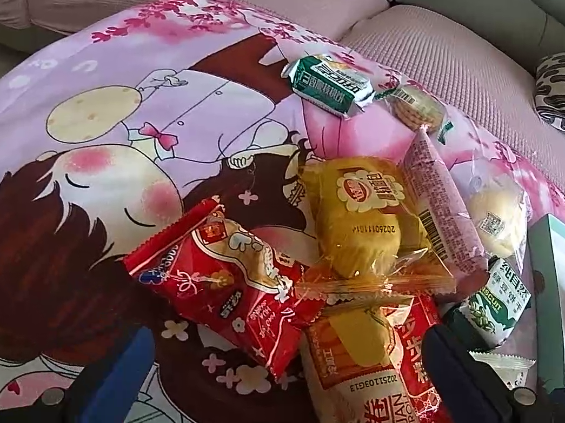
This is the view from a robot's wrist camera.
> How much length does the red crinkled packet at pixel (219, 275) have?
7.5cm.
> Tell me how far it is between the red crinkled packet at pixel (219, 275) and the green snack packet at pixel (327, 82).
18.0cm.
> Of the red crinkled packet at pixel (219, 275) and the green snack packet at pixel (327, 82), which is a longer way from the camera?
The green snack packet.
